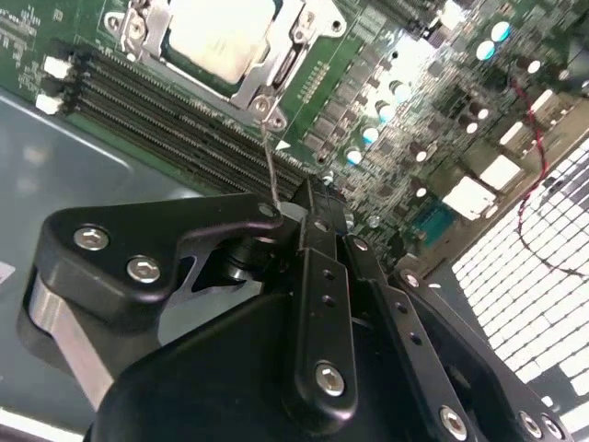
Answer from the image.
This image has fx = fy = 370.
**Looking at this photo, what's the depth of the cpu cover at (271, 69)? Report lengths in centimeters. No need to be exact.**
18

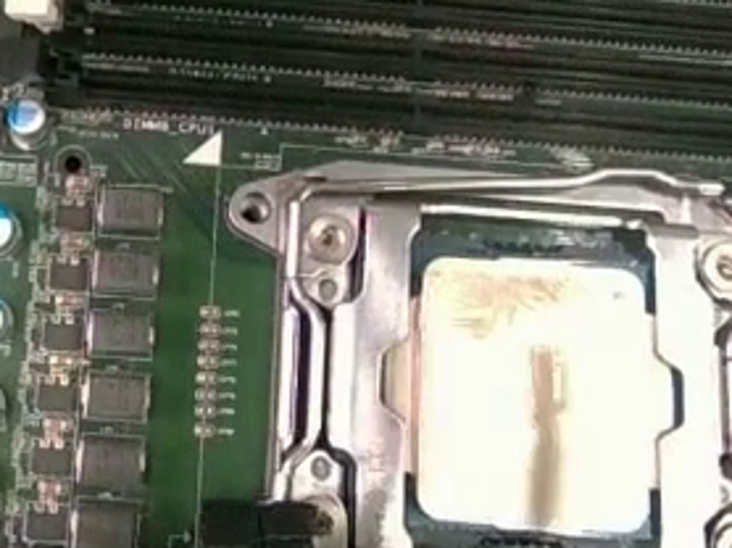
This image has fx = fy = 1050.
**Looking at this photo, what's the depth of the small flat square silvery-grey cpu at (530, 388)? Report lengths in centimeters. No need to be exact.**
18

